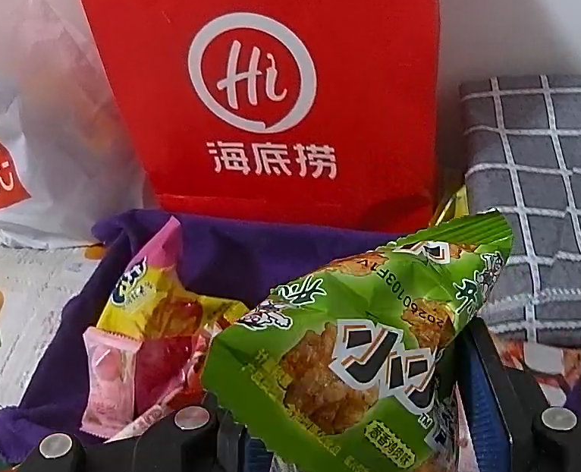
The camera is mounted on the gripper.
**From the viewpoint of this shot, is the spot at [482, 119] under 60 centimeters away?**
Yes.

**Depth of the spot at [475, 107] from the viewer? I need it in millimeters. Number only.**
341

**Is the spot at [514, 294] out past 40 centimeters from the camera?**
No.

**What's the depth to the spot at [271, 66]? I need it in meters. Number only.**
0.265

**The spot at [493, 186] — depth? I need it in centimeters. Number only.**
29.4

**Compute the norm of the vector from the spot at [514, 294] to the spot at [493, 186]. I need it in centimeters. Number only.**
8.4

